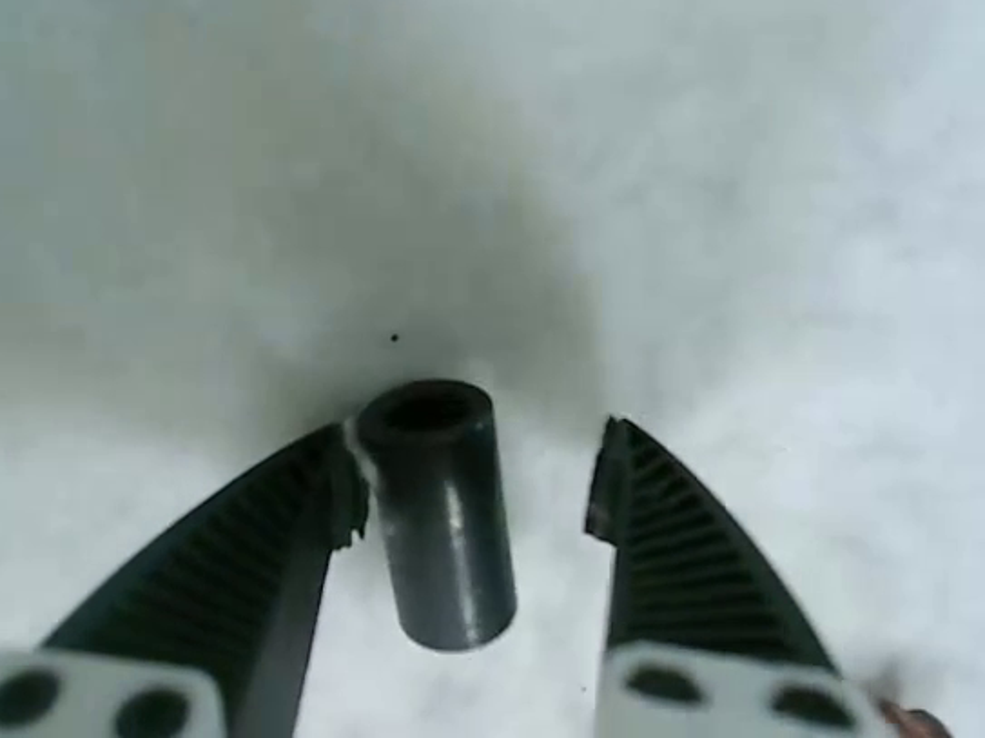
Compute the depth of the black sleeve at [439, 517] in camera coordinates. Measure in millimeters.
127 millimeters
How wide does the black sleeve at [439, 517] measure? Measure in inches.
0.8 inches
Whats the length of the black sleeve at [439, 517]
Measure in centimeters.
4.6 centimeters
